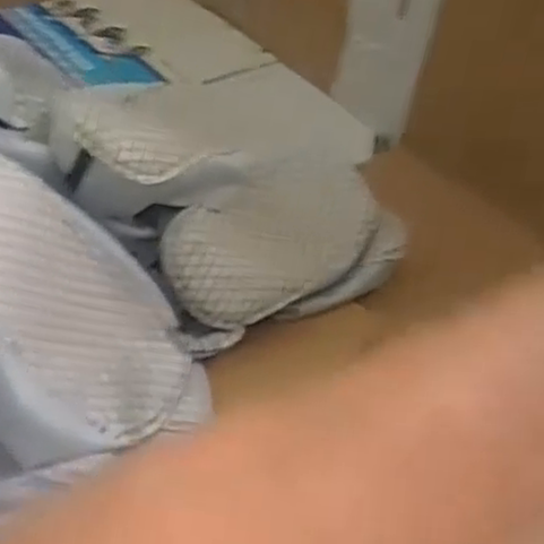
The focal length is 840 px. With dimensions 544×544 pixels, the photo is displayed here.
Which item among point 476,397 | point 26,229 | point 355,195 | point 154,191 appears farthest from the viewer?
point 355,195

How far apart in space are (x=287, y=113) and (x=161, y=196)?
1.720 feet

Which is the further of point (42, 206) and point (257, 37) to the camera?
point (257, 37)

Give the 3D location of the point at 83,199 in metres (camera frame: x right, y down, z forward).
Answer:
(-0.190, -0.073, 0.839)

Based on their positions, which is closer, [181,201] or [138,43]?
[181,201]

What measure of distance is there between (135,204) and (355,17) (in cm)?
59.6

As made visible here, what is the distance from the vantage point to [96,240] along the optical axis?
0.807 meters

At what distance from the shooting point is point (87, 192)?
841 millimetres

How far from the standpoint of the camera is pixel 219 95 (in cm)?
136.8

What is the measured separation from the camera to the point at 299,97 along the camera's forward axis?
4.505ft

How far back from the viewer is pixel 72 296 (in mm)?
781

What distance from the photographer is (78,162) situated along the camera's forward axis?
0.817 meters

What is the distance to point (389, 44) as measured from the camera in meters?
1.245

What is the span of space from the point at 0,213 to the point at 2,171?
37 mm

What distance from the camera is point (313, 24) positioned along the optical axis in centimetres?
140.7

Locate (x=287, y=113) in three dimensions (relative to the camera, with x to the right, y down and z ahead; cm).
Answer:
(2.4, -25.3, 135.4)

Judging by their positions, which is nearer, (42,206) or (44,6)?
(42,206)

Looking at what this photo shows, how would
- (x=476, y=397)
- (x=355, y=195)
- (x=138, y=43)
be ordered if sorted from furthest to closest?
(x=138, y=43) > (x=355, y=195) > (x=476, y=397)

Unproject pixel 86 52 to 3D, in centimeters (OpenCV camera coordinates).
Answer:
(-31.9, -37.6, 144.1)

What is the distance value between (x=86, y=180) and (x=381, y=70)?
59.5 centimetres

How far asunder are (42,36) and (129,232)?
2.250 feet

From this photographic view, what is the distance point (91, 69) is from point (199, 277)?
67.0 centimetres

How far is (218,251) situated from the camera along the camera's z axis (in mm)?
898
